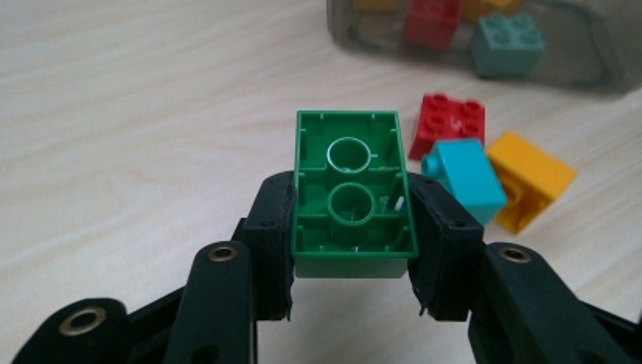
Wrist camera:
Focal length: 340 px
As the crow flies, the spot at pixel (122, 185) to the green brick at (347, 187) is 127 mm.
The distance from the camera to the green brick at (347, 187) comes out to 96 mm.
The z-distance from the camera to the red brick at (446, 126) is 166 mm.
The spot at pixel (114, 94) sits 204 mm from the camera.
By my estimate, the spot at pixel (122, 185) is 165 mm from the camera.
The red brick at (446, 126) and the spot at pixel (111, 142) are 176 mm apart.
